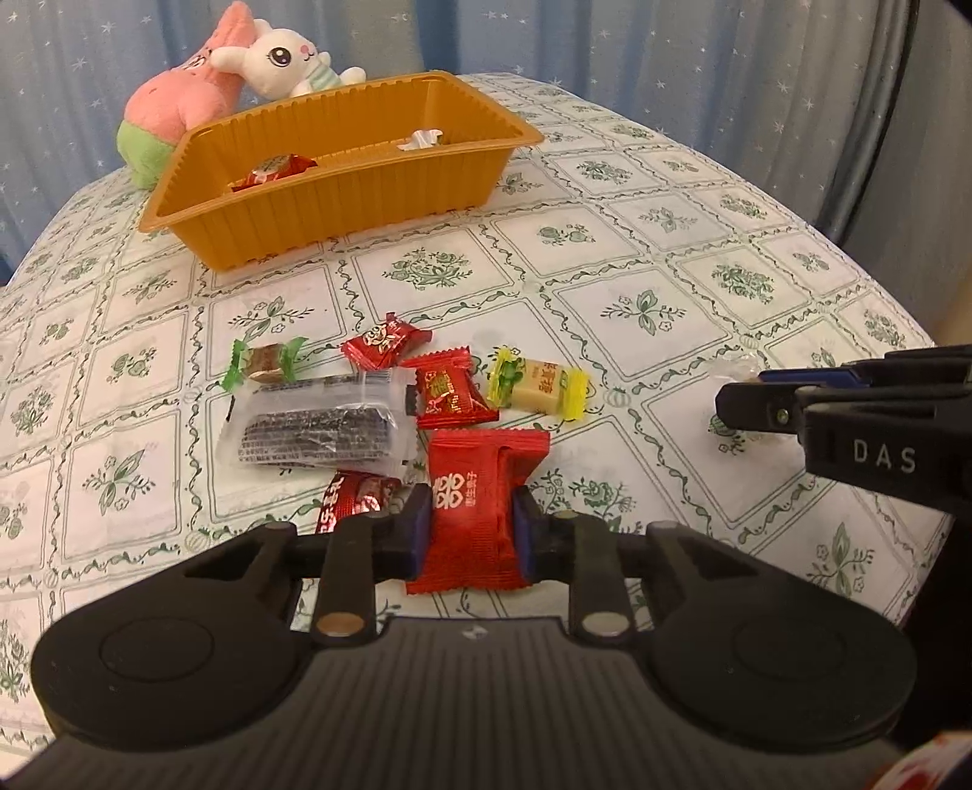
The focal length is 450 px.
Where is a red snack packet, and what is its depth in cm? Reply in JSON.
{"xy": [474, 467], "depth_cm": 14.8}
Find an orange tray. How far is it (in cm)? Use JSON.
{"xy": [362, 185], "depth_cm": 26.2}
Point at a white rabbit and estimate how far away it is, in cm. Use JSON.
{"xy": [281, 64], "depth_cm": 38.6}
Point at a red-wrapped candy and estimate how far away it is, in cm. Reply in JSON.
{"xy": [443, 374], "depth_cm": 19.6}
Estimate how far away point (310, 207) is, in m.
0.26
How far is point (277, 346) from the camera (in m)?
0.21
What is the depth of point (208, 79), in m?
0.36
